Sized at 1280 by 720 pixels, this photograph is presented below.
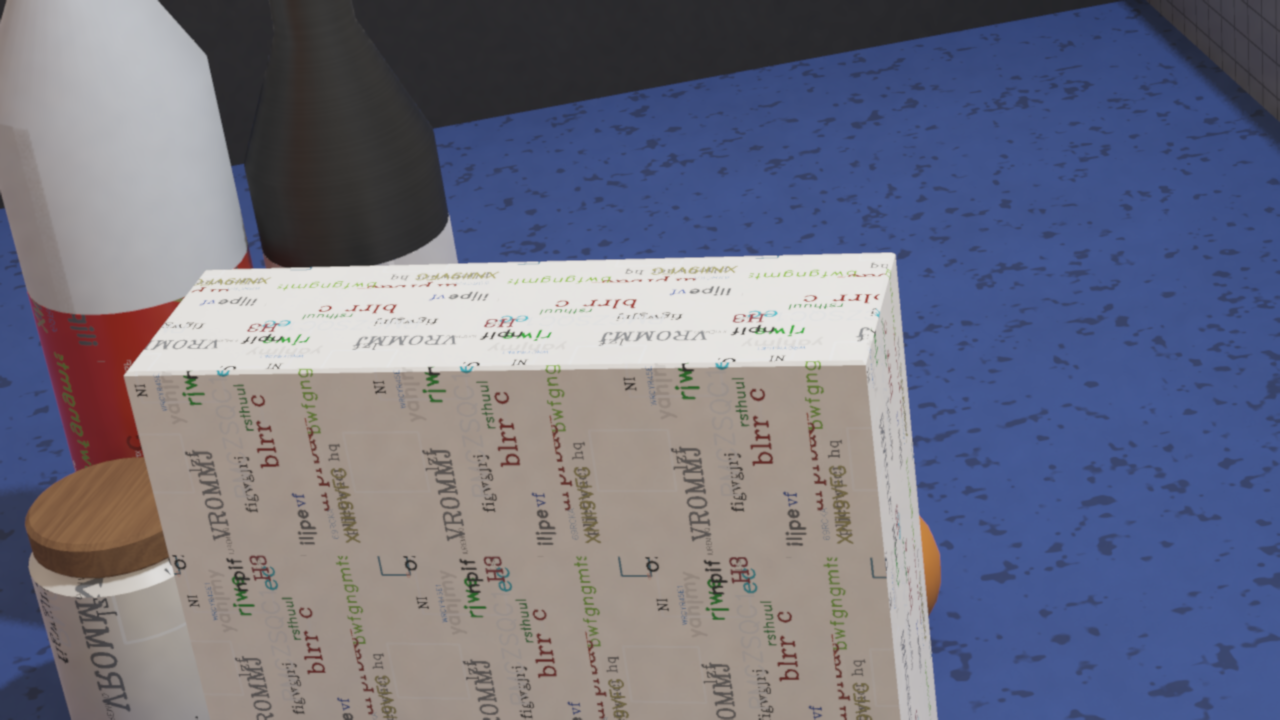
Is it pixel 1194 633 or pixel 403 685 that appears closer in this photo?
pixel 403 685

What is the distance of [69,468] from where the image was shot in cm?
119.9

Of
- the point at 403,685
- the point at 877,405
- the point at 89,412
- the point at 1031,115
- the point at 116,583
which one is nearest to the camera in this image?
the point at 877,405

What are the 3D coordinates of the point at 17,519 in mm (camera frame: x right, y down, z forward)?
(-283, 72, 1162)

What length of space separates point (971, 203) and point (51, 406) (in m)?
0.48

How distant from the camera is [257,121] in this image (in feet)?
3.26

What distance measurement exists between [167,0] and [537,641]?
0.91m

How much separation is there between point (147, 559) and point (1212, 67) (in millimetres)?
757

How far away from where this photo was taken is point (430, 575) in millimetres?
618

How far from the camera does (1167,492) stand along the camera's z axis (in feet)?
3.47

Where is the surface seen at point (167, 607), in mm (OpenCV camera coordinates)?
(-175, 91, 946)

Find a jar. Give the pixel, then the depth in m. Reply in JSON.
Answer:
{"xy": [112, 597], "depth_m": 0.937}

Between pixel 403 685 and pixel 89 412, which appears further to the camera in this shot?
pixel 89 412

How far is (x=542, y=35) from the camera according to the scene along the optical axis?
150.4cm

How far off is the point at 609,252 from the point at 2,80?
0.44m

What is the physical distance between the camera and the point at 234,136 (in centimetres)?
149.9

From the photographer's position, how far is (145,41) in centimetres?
95.1

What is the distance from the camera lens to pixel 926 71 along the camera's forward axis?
58.99 inches
